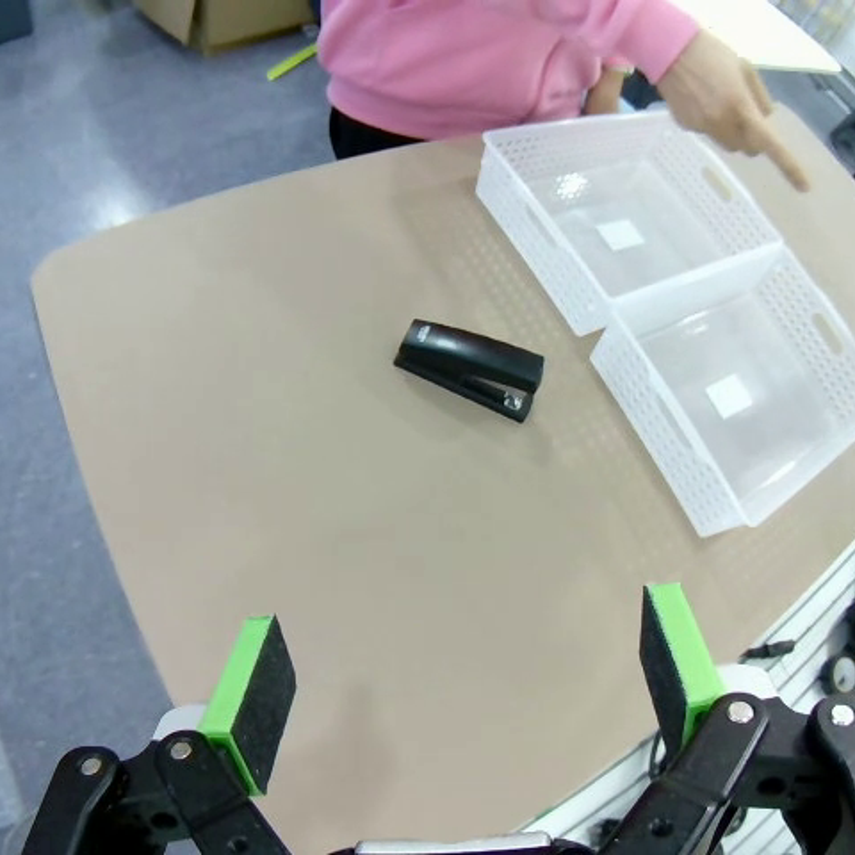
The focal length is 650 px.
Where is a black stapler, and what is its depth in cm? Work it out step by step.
Pixel: (492, 373)
Edge pixels: (405, 339), (535, 391)
Size in the image = sqrt((535 - 405)**2 + (391 - 339)**2) = 140 px
Real size ~ 11.0 cm
Depth = focal length * real size / size in the image = 650 * 11.0 / 140 = 51.1 cm
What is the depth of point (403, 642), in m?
0.446
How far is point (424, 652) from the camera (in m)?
0.445
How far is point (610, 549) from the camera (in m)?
0.502
